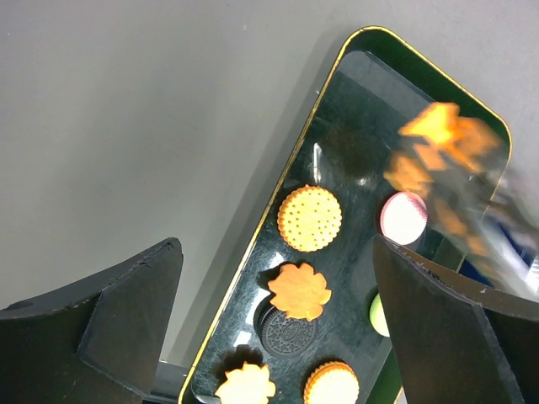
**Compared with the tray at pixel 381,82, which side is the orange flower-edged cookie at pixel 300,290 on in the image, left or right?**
Left.

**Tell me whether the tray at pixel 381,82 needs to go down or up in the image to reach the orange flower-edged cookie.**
Down.

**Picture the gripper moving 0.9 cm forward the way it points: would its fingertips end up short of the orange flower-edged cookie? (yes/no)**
Yes.

